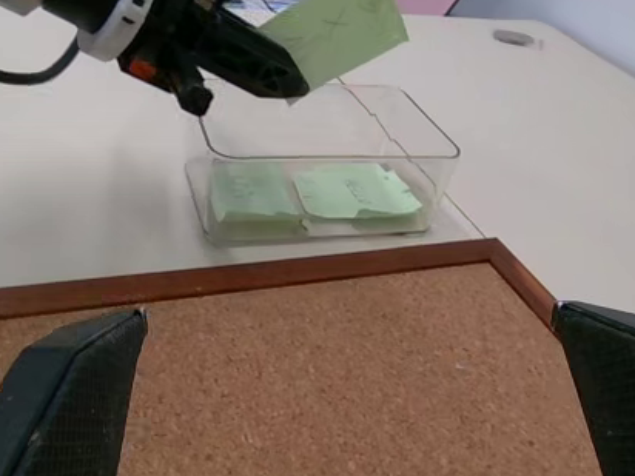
Who's closer to the camera, the point at (264, 285) or the point at (427, 168)? Reply in plain English.
I'd say the point at (264, 285).

Estimate the distance between the camera and the point at (561, 328). Reply in plain English.
Approximately 10.0 cm.

Along the optical axis, what's the offset from the point at (108, 37) to the point at (381, 199)? Reply in plain English.
Around 11.5 cm deeper.

What's the depth of the point at (99, 148) in this frame? Reply in plain English.
Approximately 39.8 cm.

Estimate how far the point at (381, 199) lies from the point at (264, 285) in the physical scene. Reply in plain English.
~11.5 cm

I want to know how far the point at (421, 353) is from the camera. Reply in plain English.
Maybe 27.3 cm.

